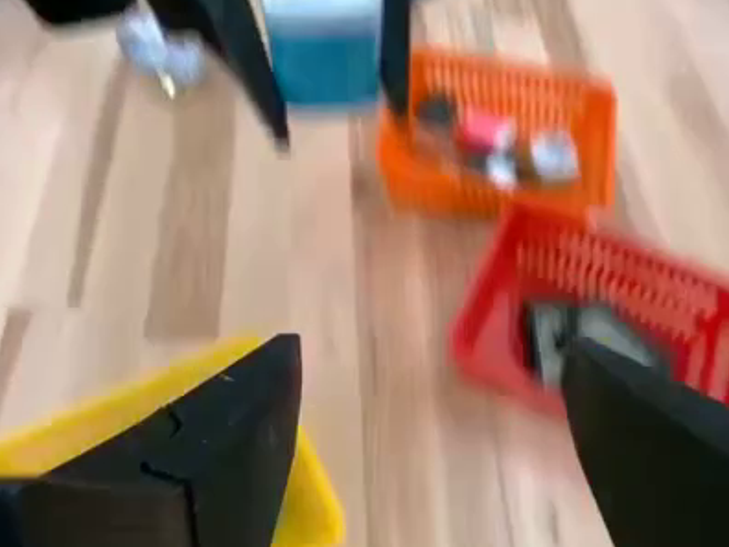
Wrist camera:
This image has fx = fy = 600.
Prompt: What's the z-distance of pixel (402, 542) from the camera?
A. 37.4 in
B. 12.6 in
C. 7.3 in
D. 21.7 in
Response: B. 12.6 in

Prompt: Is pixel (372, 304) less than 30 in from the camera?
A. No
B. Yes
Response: B. Yes

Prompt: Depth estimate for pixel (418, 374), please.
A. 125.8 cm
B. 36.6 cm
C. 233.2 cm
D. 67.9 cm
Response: B. 36.6 cm

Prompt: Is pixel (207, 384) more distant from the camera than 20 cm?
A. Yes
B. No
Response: B. No

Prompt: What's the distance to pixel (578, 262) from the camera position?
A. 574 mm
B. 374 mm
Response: B. 374 mm

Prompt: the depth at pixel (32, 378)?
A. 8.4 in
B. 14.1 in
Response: B. 14.1 in

